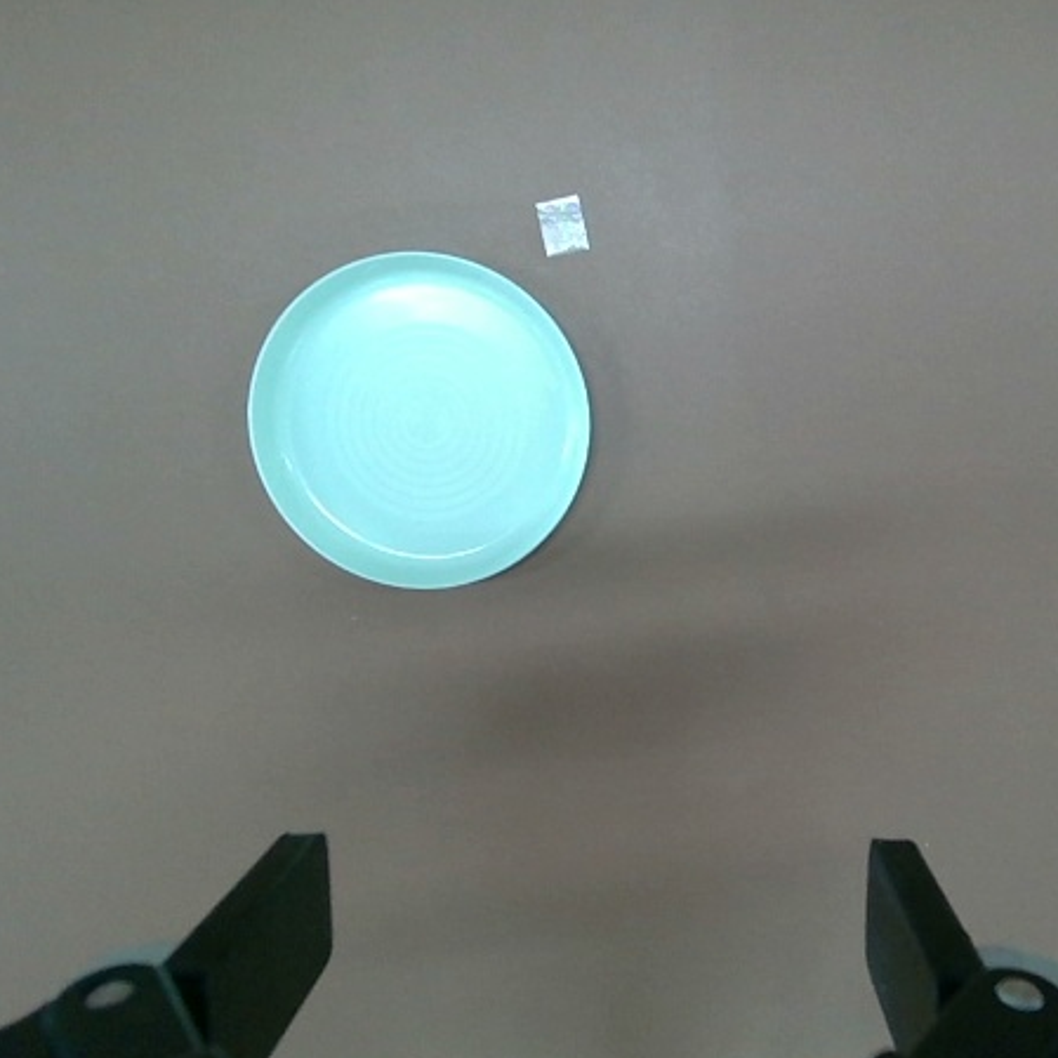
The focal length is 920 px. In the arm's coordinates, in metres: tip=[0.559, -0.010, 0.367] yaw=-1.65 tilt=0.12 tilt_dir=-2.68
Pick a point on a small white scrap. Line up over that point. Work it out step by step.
Small white scrap: at (561, 220)
Spot straight below the gripper: (602, 501)
Gap right in the picture ≈ -0.018 m
Gap up in the picture ≈ 0.158 m
Picture right, in the arm's axes = (cos(yaw), sin(yaw)) = (cos(-1.65), sin(-1.65)) = (-0.079, -0.997)
Picture up, in the arm's axes = (-sin(yaw), cos(yaw)) = (0.997, -0.079)
Move = gap right · picture right + gap up · picture up = -0.018 · (-0.079, -0.997) + 0.158 · (0.997, -0.079) = (0.159, 0.005) m
Target = tip + move = (0.559, -0.010) + (0.159, 0.005) = (0.718, -0.005) m
Length of the move = √(0.159² + 0.005²) = 0.159 m
Lined up before the move (within 0.02 m)? 0.159 ≥ 0.02, so no
